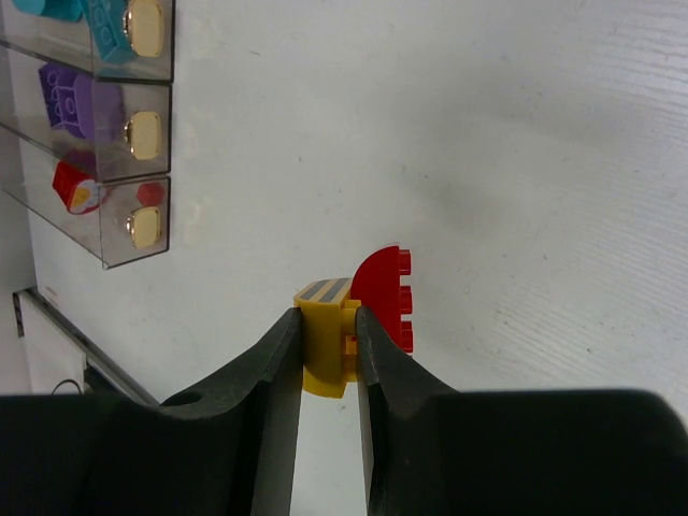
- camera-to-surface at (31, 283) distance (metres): 0.721
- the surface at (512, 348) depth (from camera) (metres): 0.257
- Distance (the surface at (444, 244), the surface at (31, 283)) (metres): 0.757
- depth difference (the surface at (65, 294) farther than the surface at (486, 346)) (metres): 0.337
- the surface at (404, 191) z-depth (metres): 0.267
